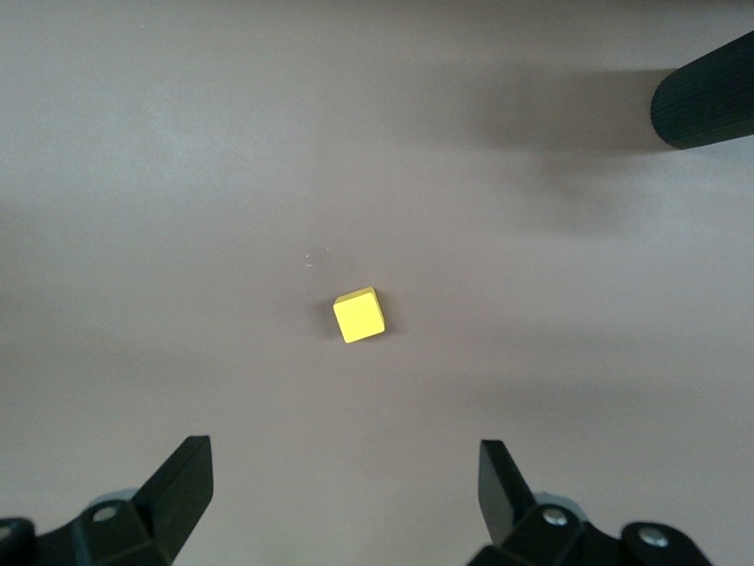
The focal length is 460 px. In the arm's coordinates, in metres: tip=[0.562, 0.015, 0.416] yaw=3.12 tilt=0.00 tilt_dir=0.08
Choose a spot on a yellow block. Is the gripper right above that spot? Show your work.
Yellow block: at (357, 309)
Where the gripper would land: (369, 299)
Gap right in the image ≈ -0.014 m
Gap up in the image ≈ -0.012 m
Image right, in the arm's axes = (cos(yaw), sin(yaw)) = (cos(3.12), sin(3.12)) = (-1.000, 0.022)
Image up, in the arm's axes = (-sin(yaw), cos(yaw)) = (-0.022, -1.000)
Move = gap right × image right + gap up × image up = -0.014 × (-1.000, 0.022) + (-0.012) × (-0.022, -1.000) = (0.014, 0.012) m
Target = tip + move = (0.562, 0.015) + (0.014, 0.012) = (0.576, 0.027) m
Length of the move = √(0.014² + 0.012²) = 0.018 m
Lined up (within 0.02 m)? 0.018 < 0.02, so yes
